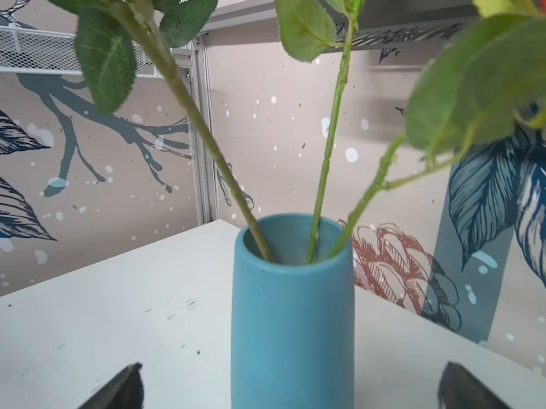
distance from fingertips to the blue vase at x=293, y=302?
~0.065m
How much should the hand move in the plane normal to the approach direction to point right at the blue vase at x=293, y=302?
right: 0.002m and down: 0.026m
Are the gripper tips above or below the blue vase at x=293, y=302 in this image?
below
